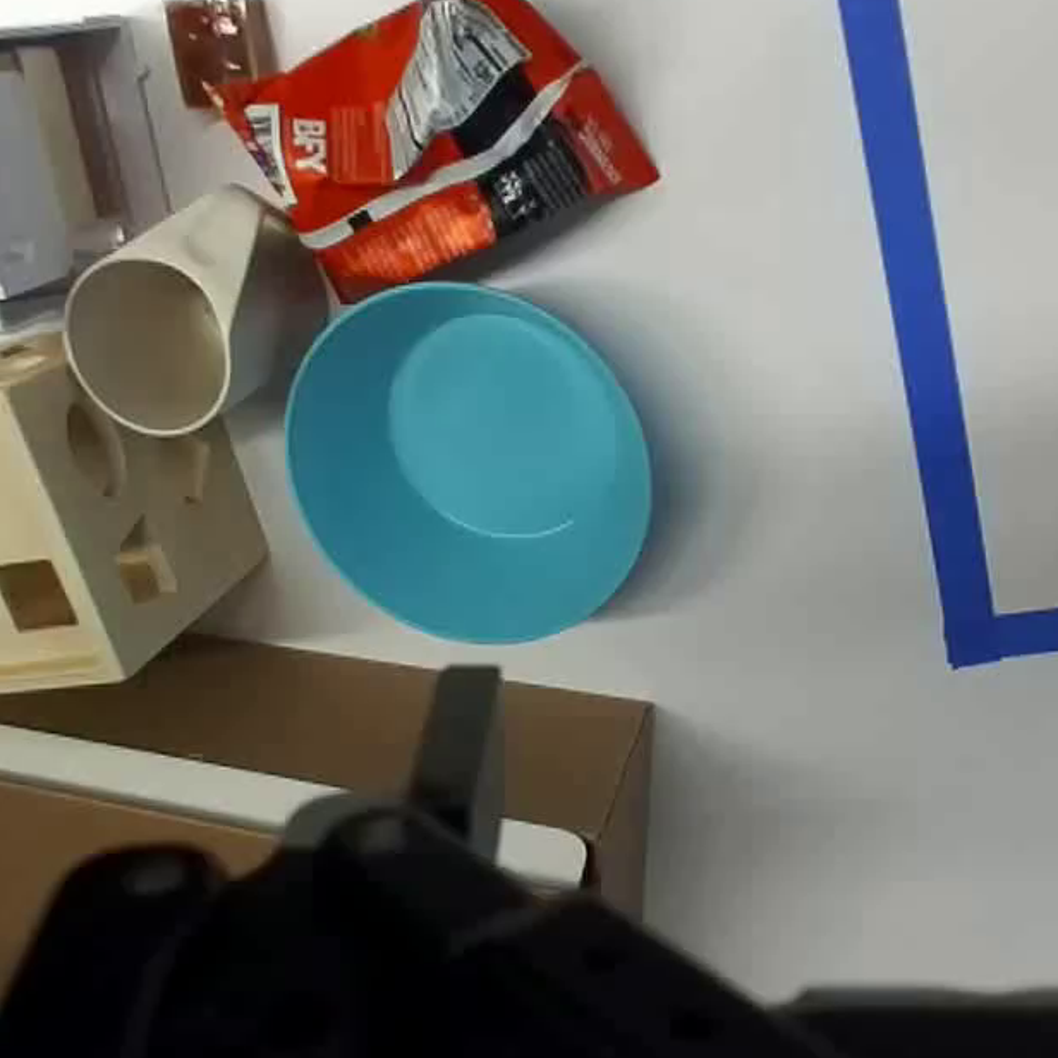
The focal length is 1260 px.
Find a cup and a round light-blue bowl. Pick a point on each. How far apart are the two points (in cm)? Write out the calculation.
Cup: at (232, 313), depth: about 52.6 cm
Round light-blue bowl: at (461, 430), depth: about 62.9 cm
Difference in the image plane: about 9.2 cm
Depth difference = 62.9 - 52.6 = 10.3 cm
Distance = sqrt(difference in the image plane^2 + depth difference^2) = sqrt(9.2^2 + 10.3^2) = 13.8 cm
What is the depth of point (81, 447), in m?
0.564
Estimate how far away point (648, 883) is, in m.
0.743
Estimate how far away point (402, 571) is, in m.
0.630
